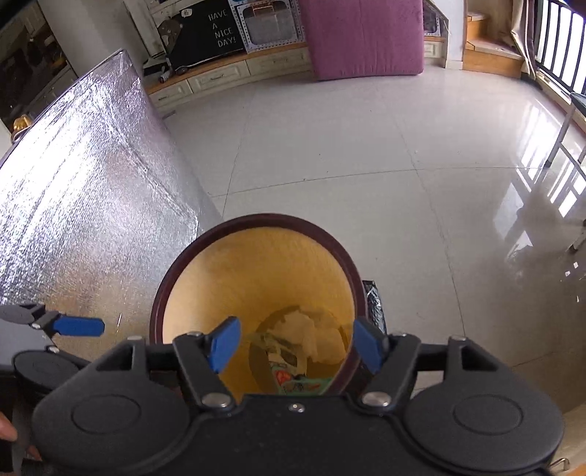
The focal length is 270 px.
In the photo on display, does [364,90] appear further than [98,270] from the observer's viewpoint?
Yes

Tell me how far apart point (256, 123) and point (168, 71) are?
3.615ft

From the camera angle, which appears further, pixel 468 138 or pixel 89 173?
pixel 468 138

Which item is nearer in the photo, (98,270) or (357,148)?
(98,270)

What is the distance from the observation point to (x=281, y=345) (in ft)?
1.450

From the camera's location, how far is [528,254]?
710 mm

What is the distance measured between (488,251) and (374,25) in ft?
4.498

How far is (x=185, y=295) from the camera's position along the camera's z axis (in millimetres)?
331

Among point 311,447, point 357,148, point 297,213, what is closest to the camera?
point 311,447

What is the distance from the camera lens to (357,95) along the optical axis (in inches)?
52.49

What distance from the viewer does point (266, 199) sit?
1.046 metres

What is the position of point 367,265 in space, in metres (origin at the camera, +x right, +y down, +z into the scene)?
(0.209, 0.035, 0.822)

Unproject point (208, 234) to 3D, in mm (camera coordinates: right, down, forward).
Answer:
(-112, -24, 325)

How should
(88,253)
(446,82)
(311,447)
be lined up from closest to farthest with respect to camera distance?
(311,447) < (88,253) < (446,82)

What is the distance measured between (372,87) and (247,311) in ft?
4.935

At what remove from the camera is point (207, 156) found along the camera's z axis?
1291 mm

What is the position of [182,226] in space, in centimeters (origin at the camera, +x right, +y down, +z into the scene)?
(-23.1, -5.4, 50.1)

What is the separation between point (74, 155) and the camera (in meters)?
0.255

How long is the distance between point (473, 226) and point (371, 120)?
0.719m

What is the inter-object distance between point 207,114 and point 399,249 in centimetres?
149.2

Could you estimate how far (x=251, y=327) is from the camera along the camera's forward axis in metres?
0.514

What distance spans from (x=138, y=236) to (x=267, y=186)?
74.6 centimetres

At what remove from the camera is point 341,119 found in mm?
1231
